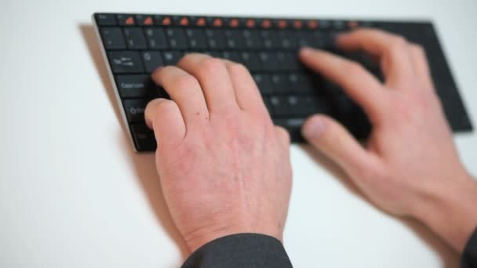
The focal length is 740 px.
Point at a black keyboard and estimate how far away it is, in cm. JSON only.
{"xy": [263, 63], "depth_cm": 66.3}
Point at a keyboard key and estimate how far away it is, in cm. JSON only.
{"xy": [136, 86], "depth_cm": 59.0}
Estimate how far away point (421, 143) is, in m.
0.68
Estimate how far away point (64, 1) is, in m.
0.62
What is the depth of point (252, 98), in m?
0.60
